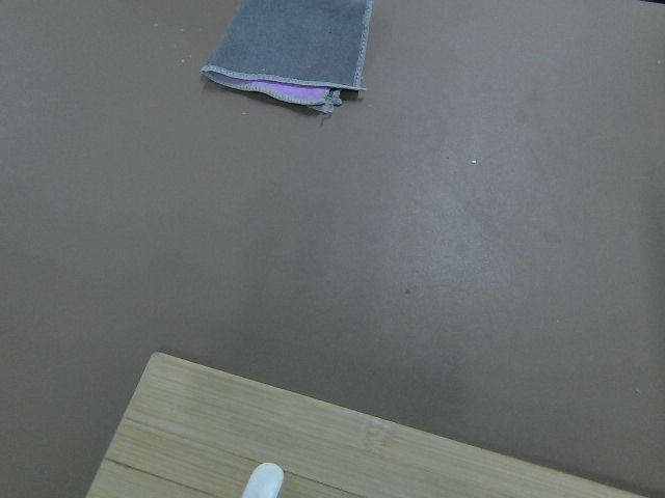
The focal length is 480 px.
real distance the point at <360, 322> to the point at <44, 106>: 32.5 centimeters.
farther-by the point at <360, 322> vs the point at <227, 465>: 5.5 centimeters.
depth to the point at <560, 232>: 34.6 centimeters.
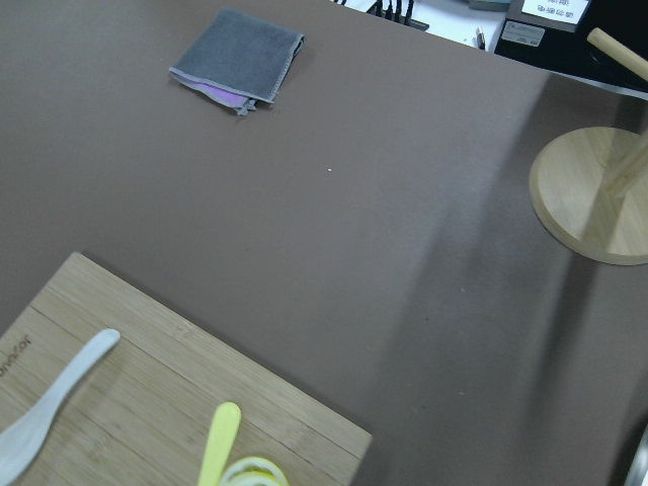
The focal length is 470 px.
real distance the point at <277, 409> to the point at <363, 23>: 46.3 centimeters.
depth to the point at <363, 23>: 58.2 centimeters.
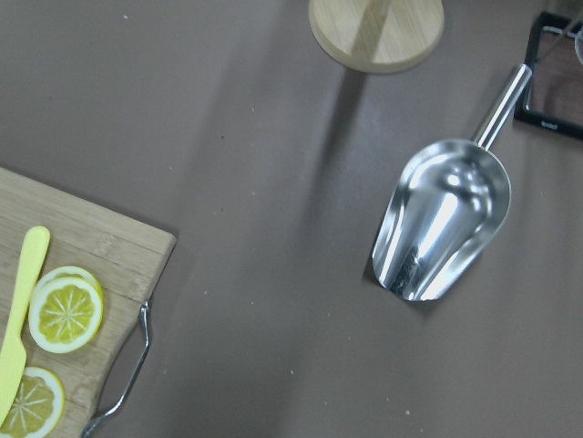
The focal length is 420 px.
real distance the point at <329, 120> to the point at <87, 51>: 27.0 centimeters.
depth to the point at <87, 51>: 45.1 centimeters.
